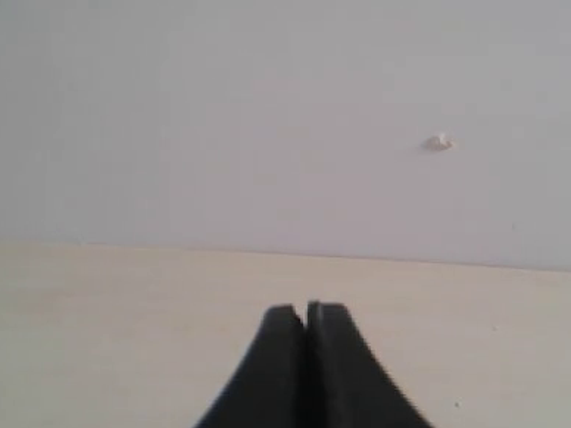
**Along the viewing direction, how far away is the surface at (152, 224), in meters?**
Around 0.700 meters.

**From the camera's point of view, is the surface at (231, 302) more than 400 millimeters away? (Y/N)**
Y.

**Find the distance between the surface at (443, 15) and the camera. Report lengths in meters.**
Looks like 0.595 meters.

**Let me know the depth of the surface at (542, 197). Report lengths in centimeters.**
The surface at (542, 197) sits about 68.1 centimeters away.

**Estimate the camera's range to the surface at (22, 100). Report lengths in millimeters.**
Roughly 640 millimeters.

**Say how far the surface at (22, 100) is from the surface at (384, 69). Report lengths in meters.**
The distance is about 0.319 meters.

